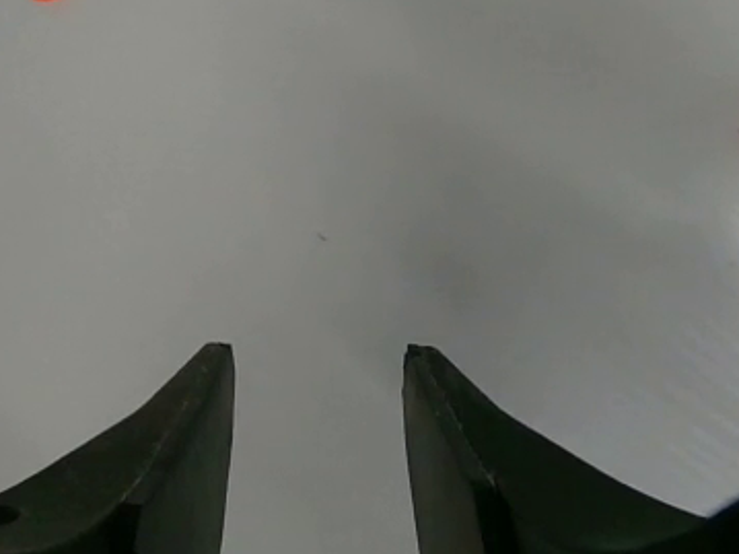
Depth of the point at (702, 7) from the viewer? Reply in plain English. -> Maybe 25.5 centimeters.
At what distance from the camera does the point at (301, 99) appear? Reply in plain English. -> 31.2 centimeters from the camera.
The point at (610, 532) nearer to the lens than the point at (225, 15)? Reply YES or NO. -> YES
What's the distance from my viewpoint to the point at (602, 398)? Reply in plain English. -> Roughly 28.3 centimeters from the viewpoint.
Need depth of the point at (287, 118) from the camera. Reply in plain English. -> Estimated at 31.6 centimeters.
